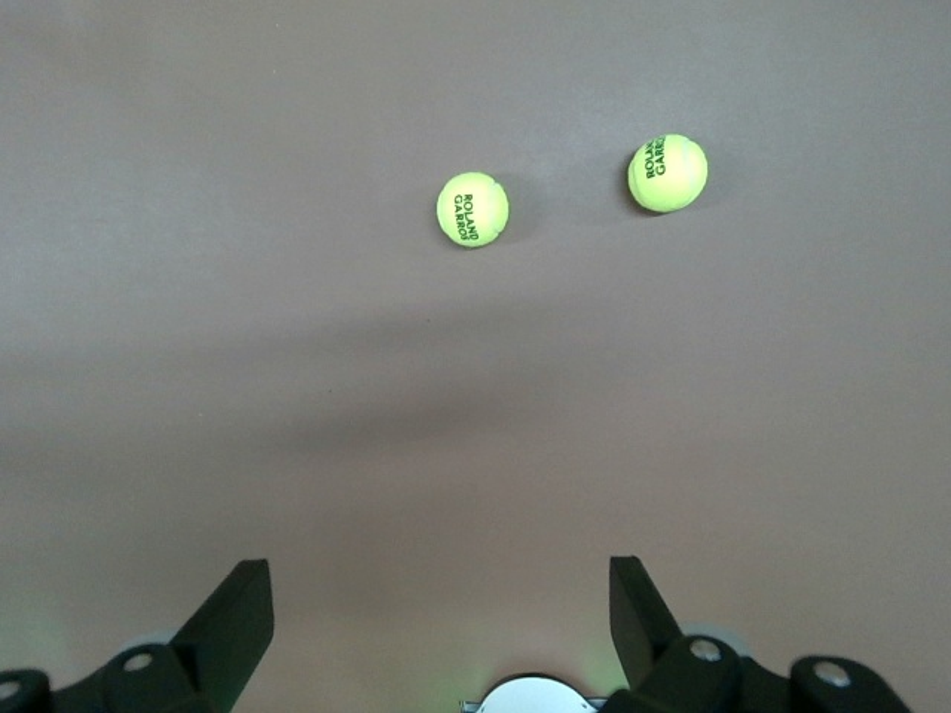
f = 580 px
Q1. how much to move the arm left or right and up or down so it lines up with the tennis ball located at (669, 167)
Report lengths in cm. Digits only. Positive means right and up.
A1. 17.9, 18.6

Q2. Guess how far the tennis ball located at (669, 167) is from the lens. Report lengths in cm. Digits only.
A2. 49.4

